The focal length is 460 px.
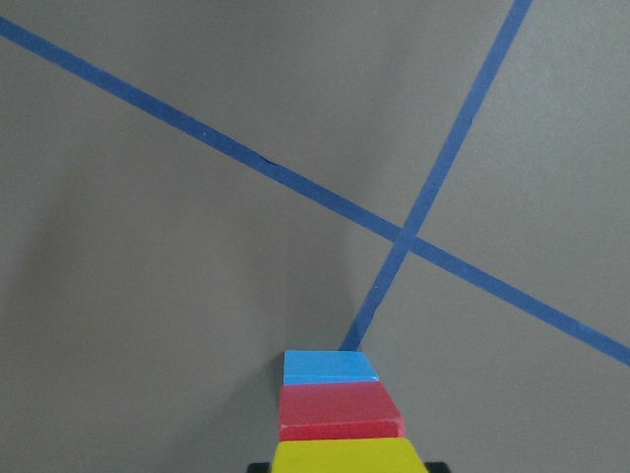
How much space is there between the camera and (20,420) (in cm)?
27.6

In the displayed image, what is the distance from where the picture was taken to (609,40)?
28.2 centimetres

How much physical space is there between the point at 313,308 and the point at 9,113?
0.710 ft

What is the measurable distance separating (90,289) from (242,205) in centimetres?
10.5

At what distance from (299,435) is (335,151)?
0.545ft

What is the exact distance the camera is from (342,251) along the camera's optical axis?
0.280 m

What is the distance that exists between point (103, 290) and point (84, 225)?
4.1 centimetres

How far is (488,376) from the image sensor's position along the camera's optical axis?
0.932 ft

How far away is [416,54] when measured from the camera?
27.8 centimetres

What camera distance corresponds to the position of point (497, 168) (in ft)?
0.923

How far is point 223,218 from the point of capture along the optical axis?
277mm

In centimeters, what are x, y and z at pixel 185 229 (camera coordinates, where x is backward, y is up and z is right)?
(-27.6, 0.6, -7.8)

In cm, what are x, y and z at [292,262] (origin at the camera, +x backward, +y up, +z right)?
(-27.9, -1.5, -1.4)

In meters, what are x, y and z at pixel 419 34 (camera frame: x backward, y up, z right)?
(-0.278, 0.124, 0.064)

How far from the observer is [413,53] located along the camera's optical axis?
27.8cm

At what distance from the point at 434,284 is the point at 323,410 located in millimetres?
124

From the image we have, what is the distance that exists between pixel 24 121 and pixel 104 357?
0.489 feet

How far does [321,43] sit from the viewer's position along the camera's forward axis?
0.906ft
